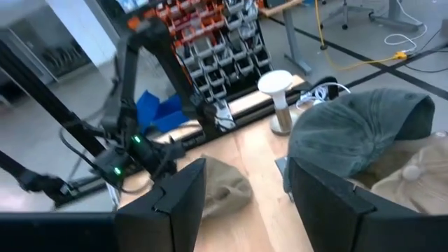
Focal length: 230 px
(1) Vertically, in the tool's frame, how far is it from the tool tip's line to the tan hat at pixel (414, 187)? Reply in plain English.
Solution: 8.5 cm down in the tool frame.
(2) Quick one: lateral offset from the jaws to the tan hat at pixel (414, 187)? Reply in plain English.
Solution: 18.8 cm right or so.
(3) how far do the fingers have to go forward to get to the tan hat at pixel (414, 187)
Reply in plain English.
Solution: I'd say 10.1 cm.
